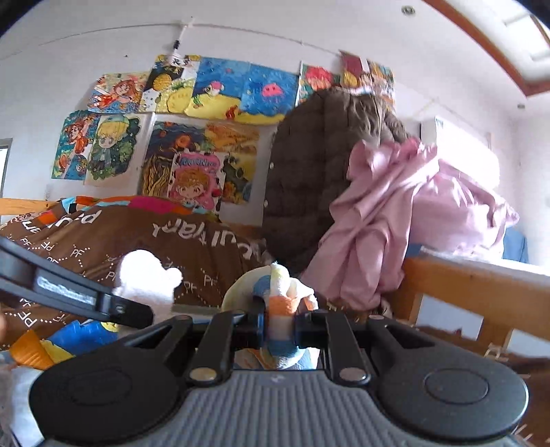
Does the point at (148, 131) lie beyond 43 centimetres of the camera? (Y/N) Y.
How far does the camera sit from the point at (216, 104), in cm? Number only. 109.4
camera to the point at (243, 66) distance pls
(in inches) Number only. 43.6
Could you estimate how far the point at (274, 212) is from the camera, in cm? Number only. 86.5
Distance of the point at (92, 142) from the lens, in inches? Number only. 38.1
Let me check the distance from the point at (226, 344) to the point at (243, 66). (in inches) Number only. 55.4
